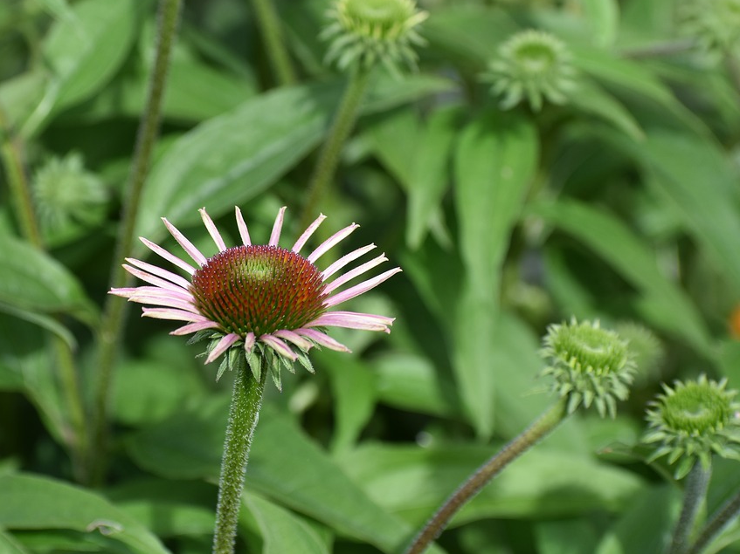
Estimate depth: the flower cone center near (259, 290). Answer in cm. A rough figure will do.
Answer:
37 centimeters.
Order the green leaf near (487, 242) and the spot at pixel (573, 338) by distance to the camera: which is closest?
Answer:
The spot at pixel (573, 338).
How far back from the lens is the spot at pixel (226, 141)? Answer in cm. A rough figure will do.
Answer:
51 centimeters.
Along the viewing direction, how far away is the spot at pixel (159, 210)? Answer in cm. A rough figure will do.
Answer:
50 centimeters.
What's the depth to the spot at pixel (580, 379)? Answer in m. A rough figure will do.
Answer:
0.40 meters.
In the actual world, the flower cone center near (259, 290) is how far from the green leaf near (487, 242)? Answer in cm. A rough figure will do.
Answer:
15 centimeters.
